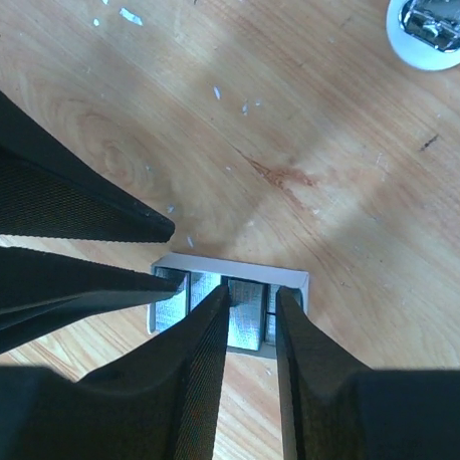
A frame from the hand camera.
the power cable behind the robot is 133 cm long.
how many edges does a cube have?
12 edges
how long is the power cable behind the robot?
133 cm
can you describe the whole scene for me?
black, pointed gripper fingers reach in from the left and bottom over a light wooden surface. between them is a small pale container with silvery pieces inside, and part of a white item holding shiny metallic stuff shows in the top right. a few tiny pale scraps are scattered on the wood.
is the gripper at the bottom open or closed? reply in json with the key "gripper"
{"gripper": "open"}
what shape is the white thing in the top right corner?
round, partly cut off
